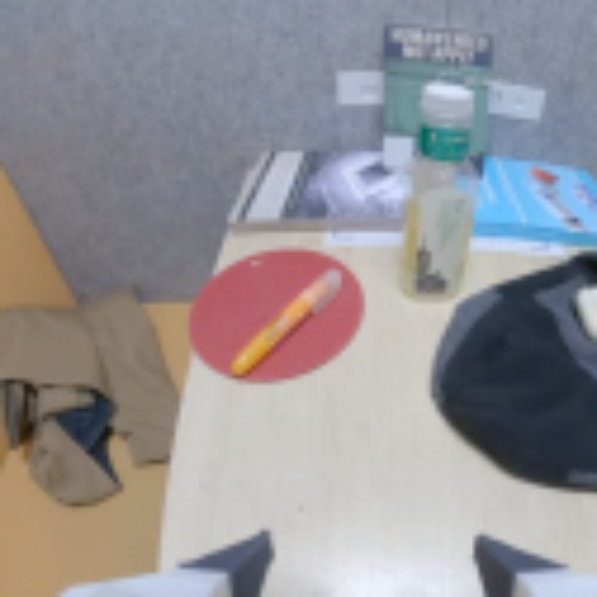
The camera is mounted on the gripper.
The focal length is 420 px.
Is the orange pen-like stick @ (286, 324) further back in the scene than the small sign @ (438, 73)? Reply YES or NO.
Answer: NO
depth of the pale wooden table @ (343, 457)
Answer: 28.4 centimeters
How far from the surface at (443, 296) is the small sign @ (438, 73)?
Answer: 30.6 centimeters
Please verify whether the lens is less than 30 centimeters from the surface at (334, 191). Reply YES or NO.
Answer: NO
